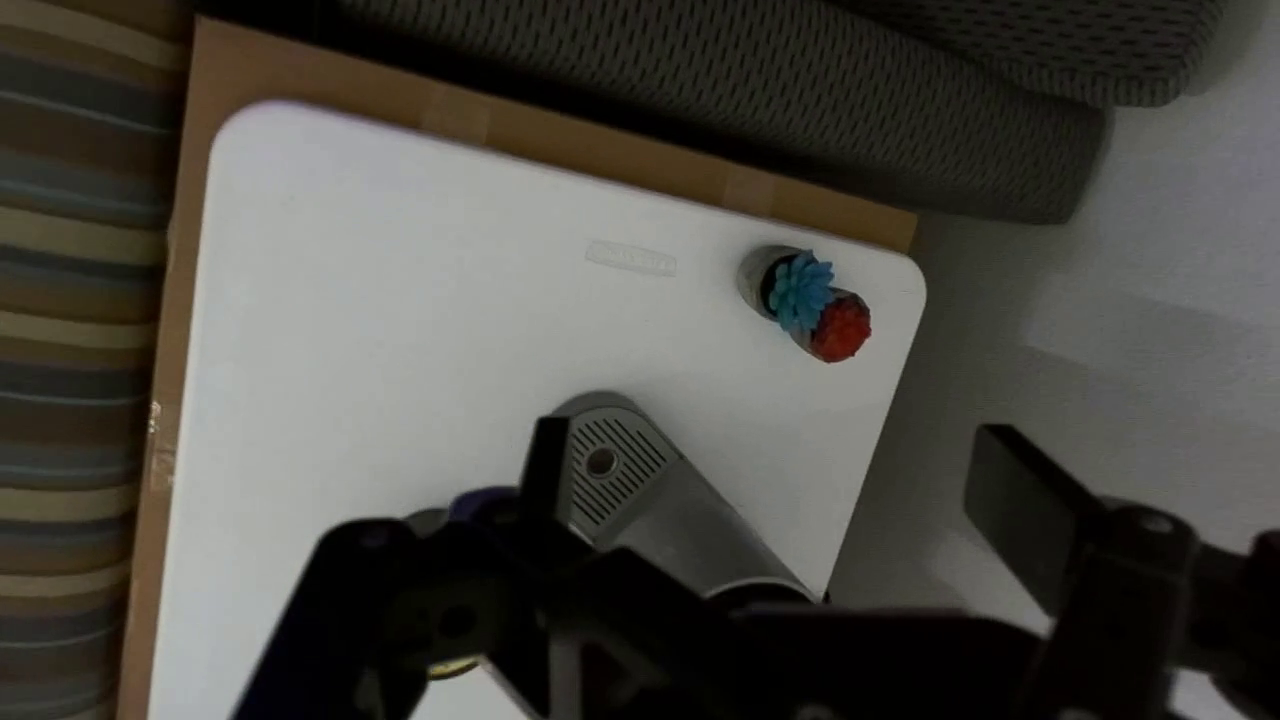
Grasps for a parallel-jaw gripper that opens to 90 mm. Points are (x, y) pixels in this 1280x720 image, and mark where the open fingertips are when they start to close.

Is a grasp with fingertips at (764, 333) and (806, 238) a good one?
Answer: Yes

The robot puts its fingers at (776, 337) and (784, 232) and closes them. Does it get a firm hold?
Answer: Yes

